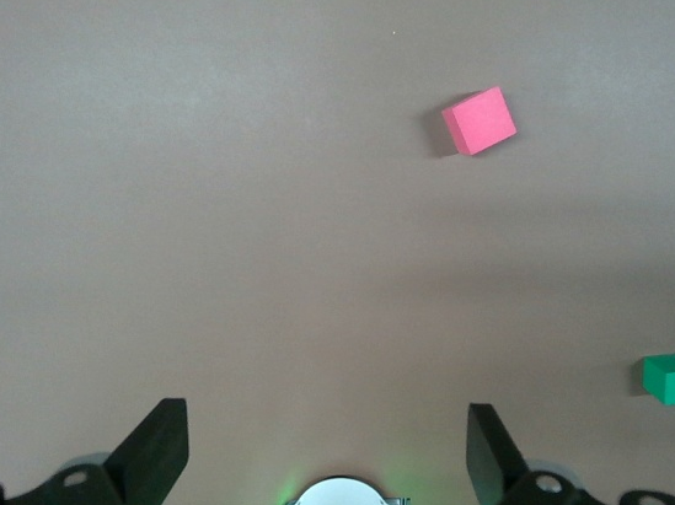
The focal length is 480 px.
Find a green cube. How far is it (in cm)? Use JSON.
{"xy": [671, 379], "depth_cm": 64.8}
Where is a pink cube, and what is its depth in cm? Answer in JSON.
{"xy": [478, 121], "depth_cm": 55.0}
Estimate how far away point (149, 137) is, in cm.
60.3
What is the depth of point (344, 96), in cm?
59.7
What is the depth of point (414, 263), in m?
0.649
